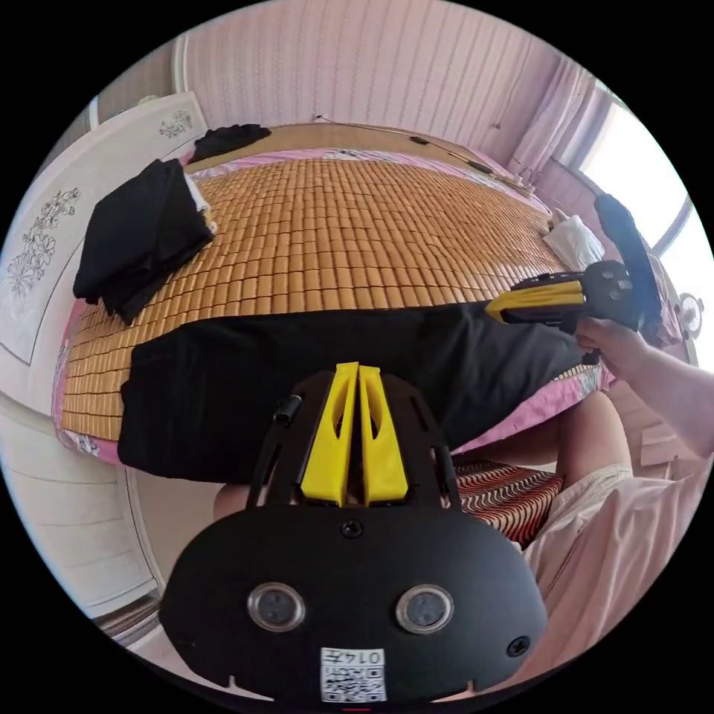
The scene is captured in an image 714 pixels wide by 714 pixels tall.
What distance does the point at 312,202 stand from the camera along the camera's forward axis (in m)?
0.367

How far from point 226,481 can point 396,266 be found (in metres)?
0.390

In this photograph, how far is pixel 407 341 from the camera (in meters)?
0.255

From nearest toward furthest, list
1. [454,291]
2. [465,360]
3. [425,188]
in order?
1. [465,360]
2. [454,291]
3. [425,188]

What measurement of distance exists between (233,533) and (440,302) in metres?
0.337

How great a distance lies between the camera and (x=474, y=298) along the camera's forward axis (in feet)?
1.041

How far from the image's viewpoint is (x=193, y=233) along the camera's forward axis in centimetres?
24.1

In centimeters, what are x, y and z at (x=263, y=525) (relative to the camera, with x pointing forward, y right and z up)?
(4.4, -2.7, -4.5)

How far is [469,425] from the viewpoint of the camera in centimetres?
23.7

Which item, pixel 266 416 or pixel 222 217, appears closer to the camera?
pixel 266 416

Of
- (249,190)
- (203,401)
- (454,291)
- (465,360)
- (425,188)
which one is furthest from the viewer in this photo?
(425,188)

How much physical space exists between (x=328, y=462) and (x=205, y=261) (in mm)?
411

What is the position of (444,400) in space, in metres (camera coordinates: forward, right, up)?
(0.234, 0.100, -0.043)

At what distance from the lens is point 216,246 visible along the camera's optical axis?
30.7 cm

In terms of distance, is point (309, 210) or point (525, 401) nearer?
point (525, 401)

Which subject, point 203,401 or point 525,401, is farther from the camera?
point 525,401

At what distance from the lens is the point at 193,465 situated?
0.188m

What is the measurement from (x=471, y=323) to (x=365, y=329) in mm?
162

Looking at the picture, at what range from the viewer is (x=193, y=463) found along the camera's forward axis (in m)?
0.188

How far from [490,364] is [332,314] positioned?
22.7cm

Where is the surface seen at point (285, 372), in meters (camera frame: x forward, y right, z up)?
(0.228, -0.084, -0.009)

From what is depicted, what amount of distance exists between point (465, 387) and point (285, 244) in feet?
1.186

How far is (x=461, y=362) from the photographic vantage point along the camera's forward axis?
0.836 ft
